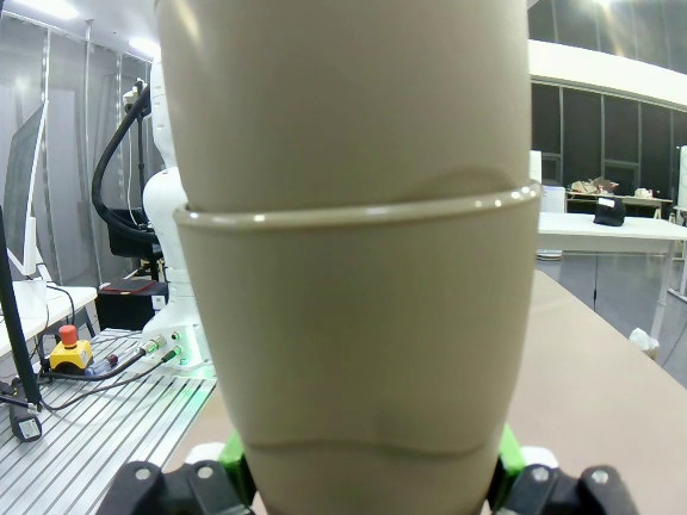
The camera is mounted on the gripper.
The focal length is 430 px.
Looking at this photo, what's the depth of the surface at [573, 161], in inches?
Roughly 213.1 inches.
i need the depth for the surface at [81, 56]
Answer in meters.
The depth is 3.023 meters.
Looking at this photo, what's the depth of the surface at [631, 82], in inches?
I'd say 197.0 inches.
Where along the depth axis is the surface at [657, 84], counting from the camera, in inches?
Its depth is about 193.9 inches.
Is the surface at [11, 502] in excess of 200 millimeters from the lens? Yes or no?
yes
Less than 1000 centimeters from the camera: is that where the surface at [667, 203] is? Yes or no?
yes
